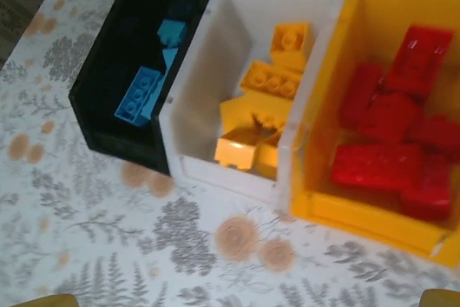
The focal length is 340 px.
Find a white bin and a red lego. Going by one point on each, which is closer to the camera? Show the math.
White bin: at (244, 11), depth ≈ 32.1 cm
Red lego: at (419, 57), depth ≈ 25.0 cm
Depths: 25.0 < 32.1
Answer: red lego
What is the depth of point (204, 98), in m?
0.317
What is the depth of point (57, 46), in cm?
50.5
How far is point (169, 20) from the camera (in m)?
0.380
